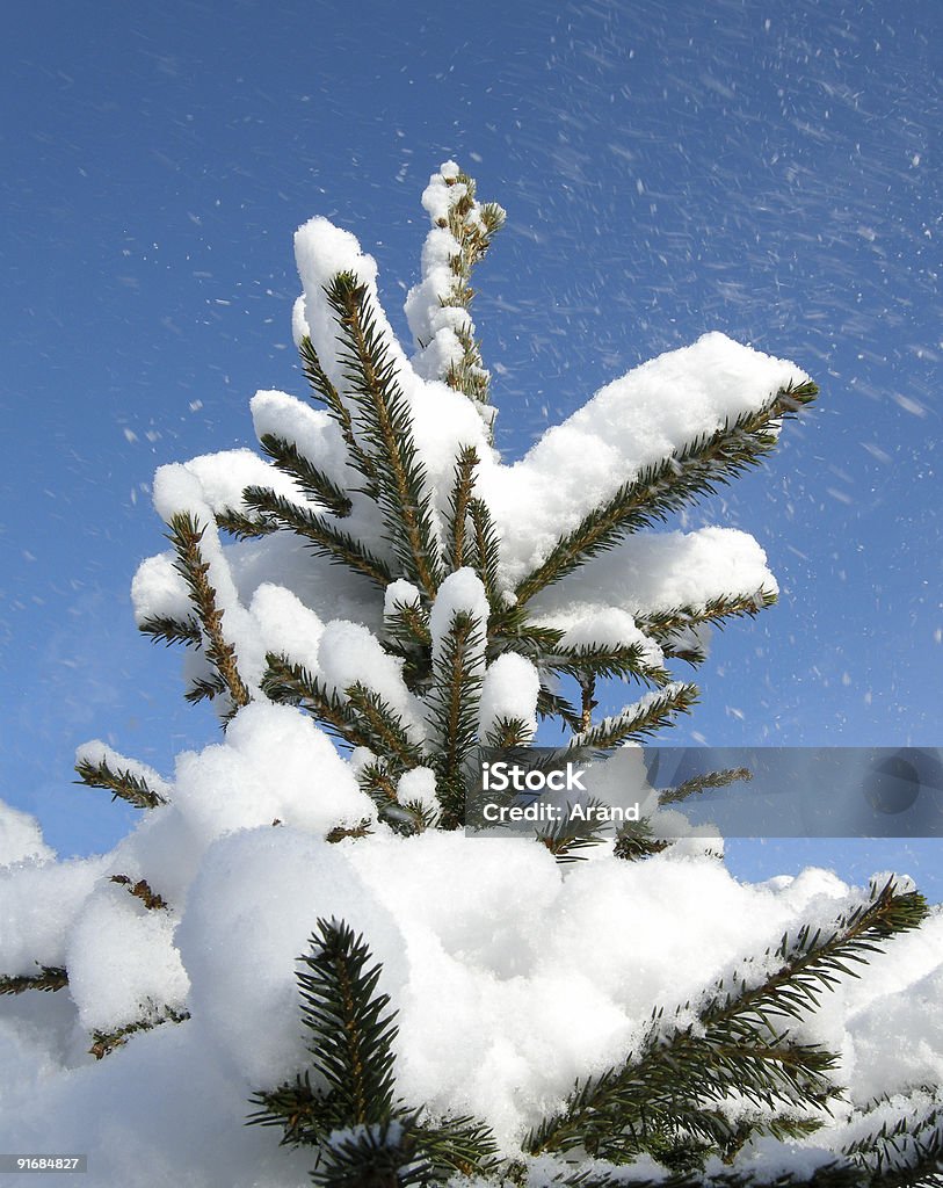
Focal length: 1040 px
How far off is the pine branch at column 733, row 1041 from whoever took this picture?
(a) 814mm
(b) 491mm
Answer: b
